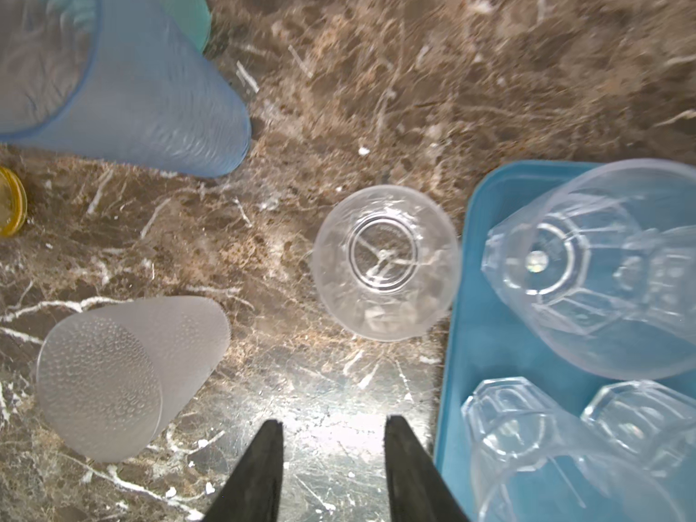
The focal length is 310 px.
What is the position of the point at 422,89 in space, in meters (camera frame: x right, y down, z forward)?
(0.053, -0.113, 0.220)

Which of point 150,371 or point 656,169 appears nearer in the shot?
point 656,169

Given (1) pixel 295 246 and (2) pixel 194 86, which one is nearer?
(2) pixel 194 86

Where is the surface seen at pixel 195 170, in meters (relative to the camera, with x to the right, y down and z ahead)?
(-0.103, -0.057, 0.200)

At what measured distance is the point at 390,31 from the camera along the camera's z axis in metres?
0.219

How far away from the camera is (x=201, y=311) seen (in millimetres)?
219

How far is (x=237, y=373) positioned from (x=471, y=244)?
20.8 centimetres

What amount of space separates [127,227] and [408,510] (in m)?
0.283

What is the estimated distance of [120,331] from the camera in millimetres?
152

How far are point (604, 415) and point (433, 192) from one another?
0.181 meters

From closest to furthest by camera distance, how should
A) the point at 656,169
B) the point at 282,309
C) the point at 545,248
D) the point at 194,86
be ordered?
the point at 656,169, the point at 194,86, the point at 545,248, the point at 282,309

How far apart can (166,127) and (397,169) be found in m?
0.149

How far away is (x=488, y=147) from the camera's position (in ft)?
0.721

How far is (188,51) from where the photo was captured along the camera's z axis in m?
0.148

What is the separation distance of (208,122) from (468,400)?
0.246 m

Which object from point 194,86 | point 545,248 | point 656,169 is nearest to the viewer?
point 656,169

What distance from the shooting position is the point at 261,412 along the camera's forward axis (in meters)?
0.254

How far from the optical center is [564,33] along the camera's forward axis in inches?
8.24

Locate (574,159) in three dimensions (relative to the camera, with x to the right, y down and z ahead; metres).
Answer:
(0.152, -0.064, 0.216)

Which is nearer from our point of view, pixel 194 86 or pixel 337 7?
pixel 194 86

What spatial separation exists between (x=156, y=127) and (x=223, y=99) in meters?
0.062

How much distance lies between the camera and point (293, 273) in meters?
0.242

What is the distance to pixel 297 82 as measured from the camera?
22.8 centimetres
